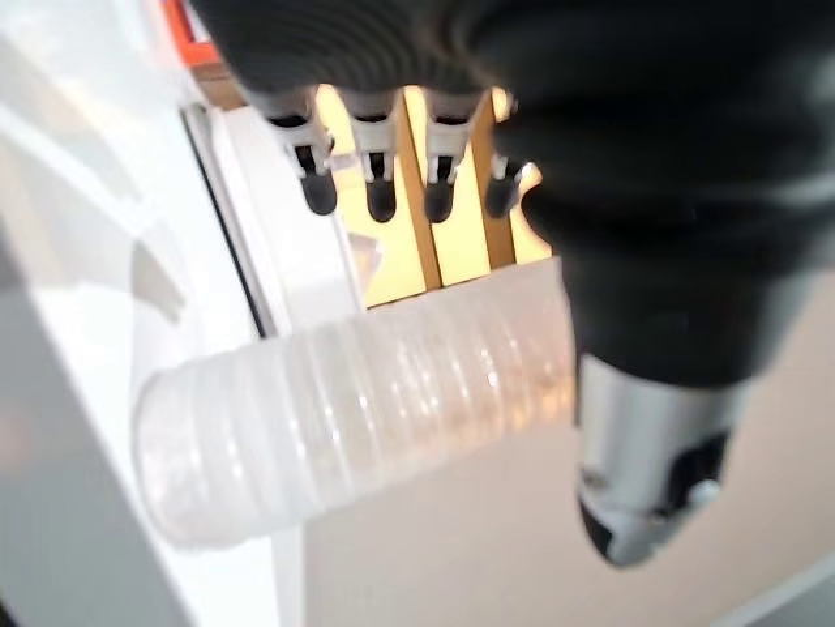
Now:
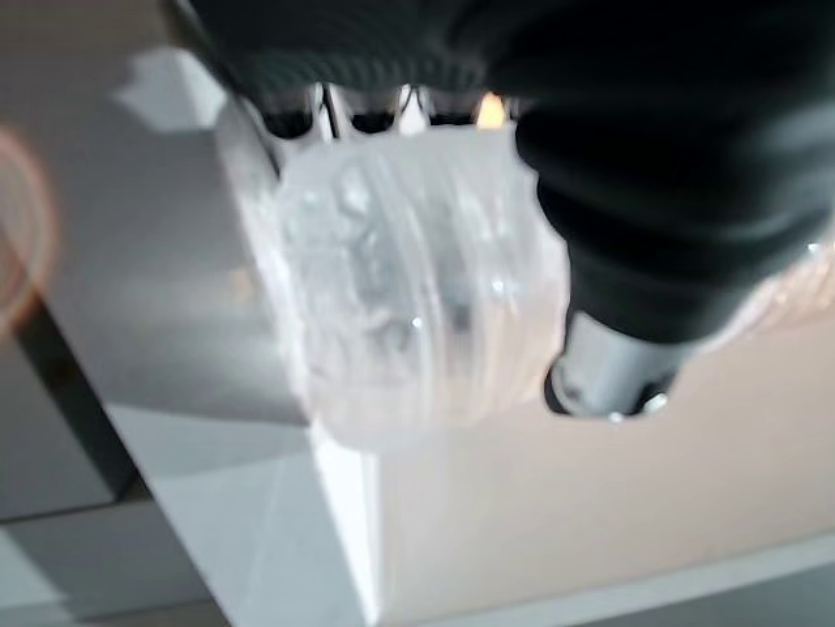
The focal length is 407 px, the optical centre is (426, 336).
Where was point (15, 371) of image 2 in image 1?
out of view
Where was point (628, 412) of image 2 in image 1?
on the gripper
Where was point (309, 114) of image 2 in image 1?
on the gripper
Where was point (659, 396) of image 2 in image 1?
on the gripper
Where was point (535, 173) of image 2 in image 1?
on the gripper
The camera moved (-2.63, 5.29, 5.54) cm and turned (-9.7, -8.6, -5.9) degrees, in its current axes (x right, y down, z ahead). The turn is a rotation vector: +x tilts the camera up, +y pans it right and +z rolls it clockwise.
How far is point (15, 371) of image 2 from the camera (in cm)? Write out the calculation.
Match in image 1: out of view, so can't triangulate
Estimated depth ≈ 9.8 cm
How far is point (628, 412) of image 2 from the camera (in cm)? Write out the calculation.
Match in image 1: it moves with the camera, so can't triangulate
Estimated depth ≈ 7.4 cm
